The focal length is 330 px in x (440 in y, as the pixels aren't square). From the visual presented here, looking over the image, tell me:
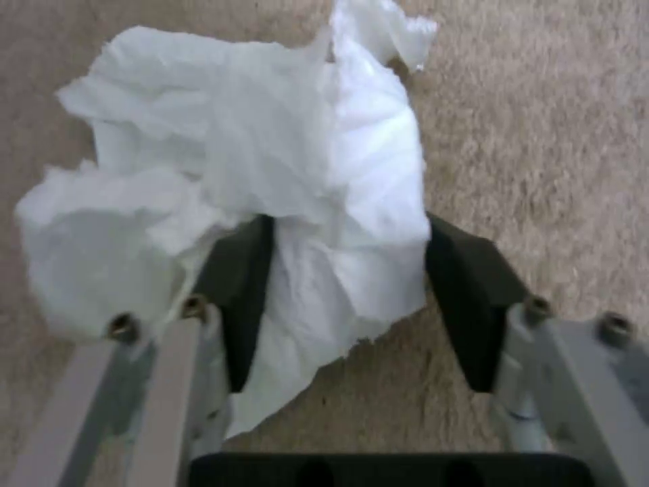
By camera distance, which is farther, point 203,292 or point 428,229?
point 428,229

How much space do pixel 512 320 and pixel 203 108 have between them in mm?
121

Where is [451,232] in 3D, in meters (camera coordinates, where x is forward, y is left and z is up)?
(0.105, -0.040, 0.003)

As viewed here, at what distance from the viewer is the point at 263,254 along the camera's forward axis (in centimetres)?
10.6

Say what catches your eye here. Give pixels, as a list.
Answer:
- crumpled white tissue (251, 176)

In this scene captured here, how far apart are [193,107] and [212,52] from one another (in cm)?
1.8

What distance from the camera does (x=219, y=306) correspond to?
83 mm

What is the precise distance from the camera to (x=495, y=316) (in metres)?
0.082

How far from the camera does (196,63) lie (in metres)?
0.131

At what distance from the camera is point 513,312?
0.079m

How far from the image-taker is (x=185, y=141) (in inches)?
5.16

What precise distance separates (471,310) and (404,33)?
94 millimetres

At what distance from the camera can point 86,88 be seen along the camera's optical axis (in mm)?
138

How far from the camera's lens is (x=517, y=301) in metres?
0.082

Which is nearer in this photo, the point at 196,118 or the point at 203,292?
the point at 203,292

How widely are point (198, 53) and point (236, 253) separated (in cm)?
7.3

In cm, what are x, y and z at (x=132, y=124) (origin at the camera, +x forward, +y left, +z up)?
(13.5, 8.0, 3.7)
